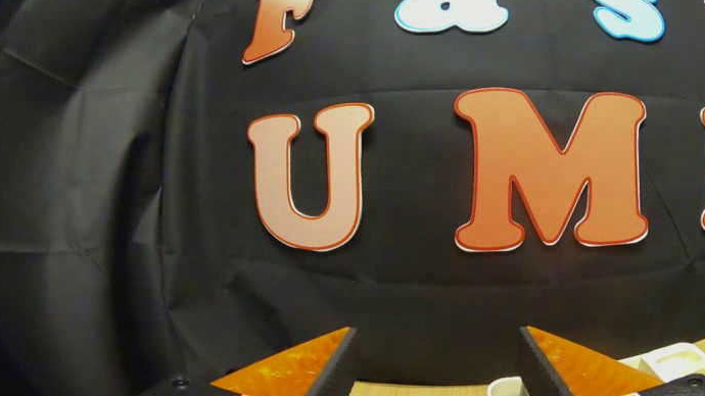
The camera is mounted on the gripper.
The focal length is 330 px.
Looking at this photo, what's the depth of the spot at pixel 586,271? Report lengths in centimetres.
47.1 cm
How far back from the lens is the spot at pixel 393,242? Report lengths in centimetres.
57.8 cm
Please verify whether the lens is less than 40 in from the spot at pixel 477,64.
yes
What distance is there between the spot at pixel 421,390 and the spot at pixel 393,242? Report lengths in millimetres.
424 mm
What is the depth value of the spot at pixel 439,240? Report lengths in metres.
0.549 m
